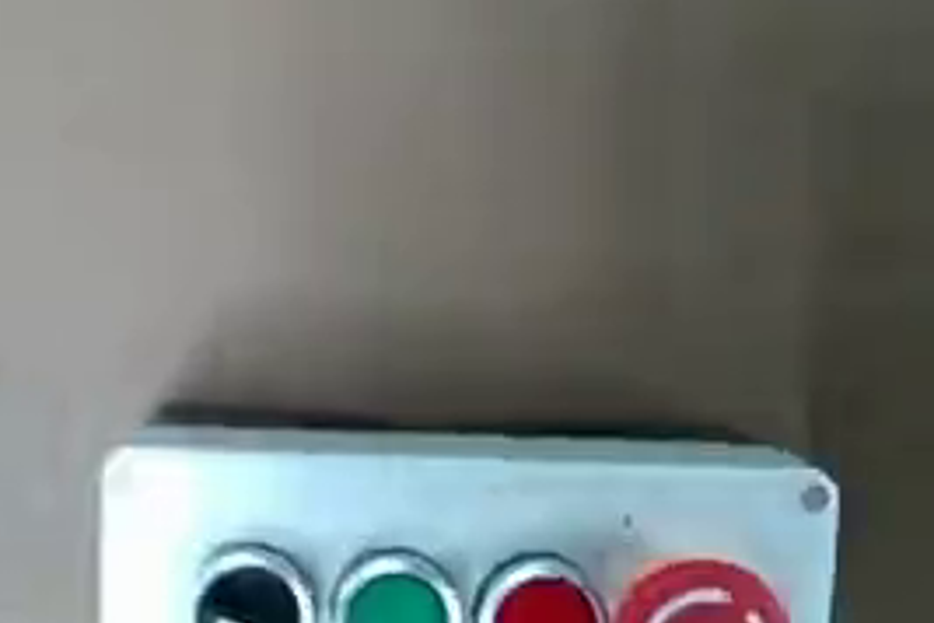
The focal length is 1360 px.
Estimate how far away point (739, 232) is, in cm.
36.7
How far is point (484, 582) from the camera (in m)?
0.314
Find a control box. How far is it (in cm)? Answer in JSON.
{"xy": [316, 589], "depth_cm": 31.6}
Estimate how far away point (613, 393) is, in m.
0.374
